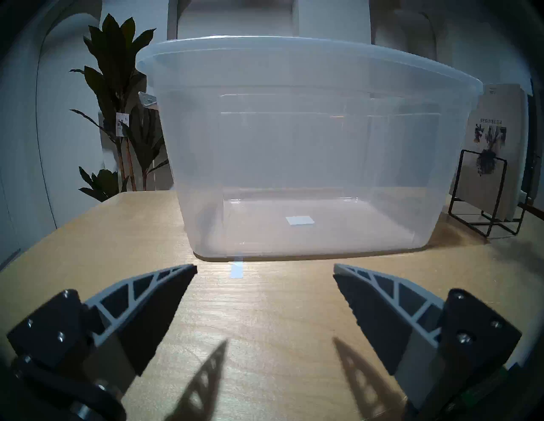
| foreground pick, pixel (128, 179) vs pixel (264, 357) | pixel (264, 357) |
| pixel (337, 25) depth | 1112 millimeters |
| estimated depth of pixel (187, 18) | 1155 millimeters |
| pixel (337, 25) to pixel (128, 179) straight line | 1615 millimeters |
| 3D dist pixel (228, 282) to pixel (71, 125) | 1893 millimeters |
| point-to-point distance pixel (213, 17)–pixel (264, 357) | 1774 millimeters |
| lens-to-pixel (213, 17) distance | 1173 millimeters |
